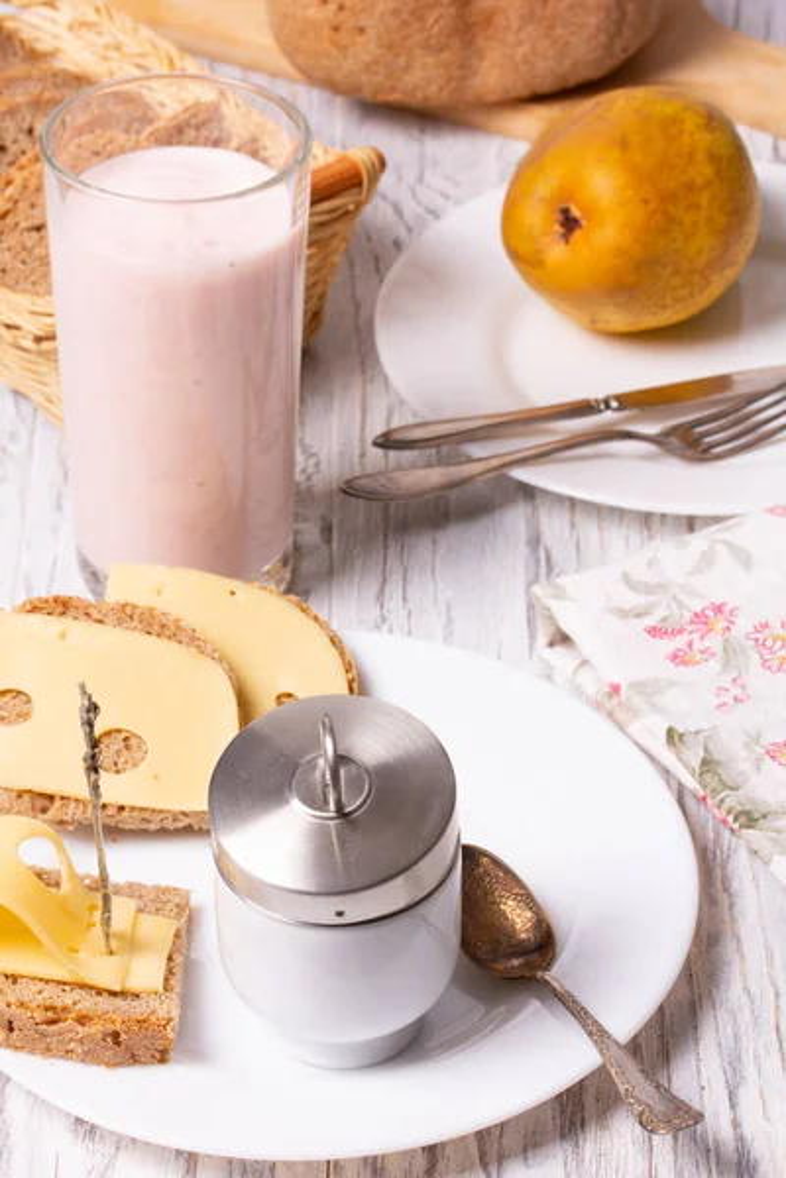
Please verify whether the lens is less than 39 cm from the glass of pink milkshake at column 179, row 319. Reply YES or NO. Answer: NO
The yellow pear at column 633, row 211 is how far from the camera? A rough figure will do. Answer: 80 cm
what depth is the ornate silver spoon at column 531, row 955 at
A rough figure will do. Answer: 63 cm
